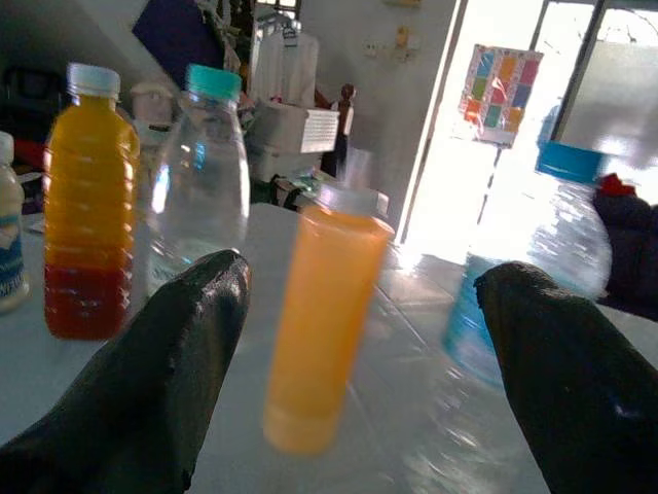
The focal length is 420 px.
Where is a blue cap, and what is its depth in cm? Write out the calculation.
Location: (216, 82)
Edge pixels: (186, 77), (240, 88)
Span in the image = √((240 - 186)² + (88 - 77)²) = 55 px
Real span ≈ 3.4 cm
Distance = focal length · real span / span in the image = 420 · 3.4 / 55 = 26.0 cm
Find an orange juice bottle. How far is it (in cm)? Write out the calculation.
Location: (93, 153)
Edge pixels: (80, 338), (97, 66)
Span in the image = √((97 - 80)² + (338 - 66)²) = 273 px
Real span ≈ 19.8 cm
Distance = focal length · real span / span in the image = 420 · 19.8 / 273 = 30.5 cm
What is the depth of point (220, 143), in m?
0.265
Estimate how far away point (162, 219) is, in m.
0.276
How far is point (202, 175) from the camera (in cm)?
26.7
